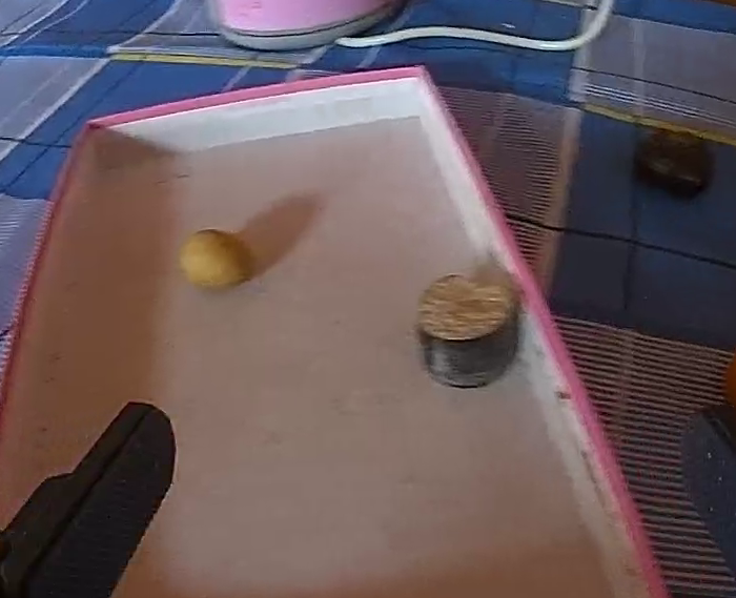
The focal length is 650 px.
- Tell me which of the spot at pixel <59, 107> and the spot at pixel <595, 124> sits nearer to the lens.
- the spot at pixel <595, 124>
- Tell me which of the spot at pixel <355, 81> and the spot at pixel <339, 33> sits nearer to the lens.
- the spot at pixel <355, 81>
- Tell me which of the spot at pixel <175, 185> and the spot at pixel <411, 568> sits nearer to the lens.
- the spot at pixel <411, 568>
